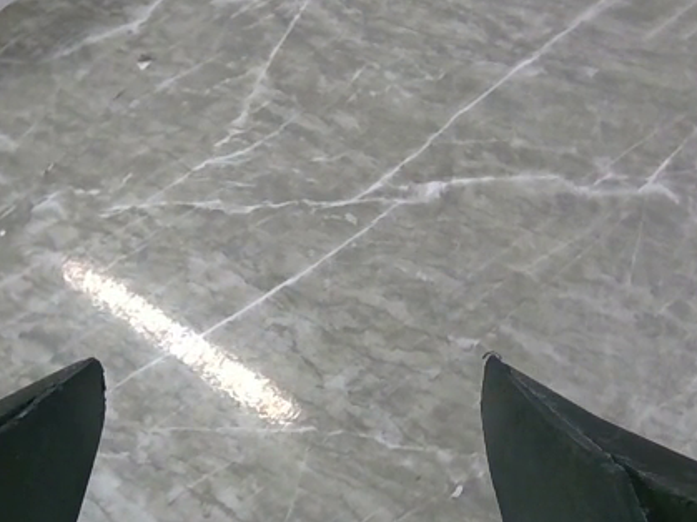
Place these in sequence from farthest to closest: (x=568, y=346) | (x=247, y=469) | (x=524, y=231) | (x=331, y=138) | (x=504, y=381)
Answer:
(x=331, y=138)
(x=524, y=231)
(x=568, y=346)
(x=247, y=469)
(x=504, y=381)

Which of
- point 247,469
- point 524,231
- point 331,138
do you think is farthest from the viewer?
point 331,138

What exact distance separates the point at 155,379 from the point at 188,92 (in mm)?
211

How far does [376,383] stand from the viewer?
37.0 centimetres

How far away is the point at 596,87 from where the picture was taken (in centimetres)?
45.5

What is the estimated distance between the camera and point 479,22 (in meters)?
0.484

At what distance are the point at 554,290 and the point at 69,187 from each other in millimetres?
321

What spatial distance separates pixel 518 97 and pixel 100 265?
298 millimetres

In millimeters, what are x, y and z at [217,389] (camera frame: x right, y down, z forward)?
(-76, 74, 371)

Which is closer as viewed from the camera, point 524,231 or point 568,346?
point 568,346

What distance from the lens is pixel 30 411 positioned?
10.7cm

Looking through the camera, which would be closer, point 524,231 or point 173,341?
point 173,341

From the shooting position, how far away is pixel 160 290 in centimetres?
39.9

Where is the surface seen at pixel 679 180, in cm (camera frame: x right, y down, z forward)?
(20.6, -5.0, 42.2)

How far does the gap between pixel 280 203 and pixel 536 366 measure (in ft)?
0.609

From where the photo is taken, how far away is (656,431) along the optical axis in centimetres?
35.4

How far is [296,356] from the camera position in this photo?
378 millimetres

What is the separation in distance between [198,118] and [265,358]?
7.21 inches

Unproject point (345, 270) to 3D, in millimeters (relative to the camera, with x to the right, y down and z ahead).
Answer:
(-2, 6, 402)

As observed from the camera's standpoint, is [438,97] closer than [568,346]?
No

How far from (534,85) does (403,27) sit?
0.341 ft

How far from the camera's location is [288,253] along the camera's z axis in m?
0.408

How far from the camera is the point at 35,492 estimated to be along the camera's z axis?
10.8 centimetres
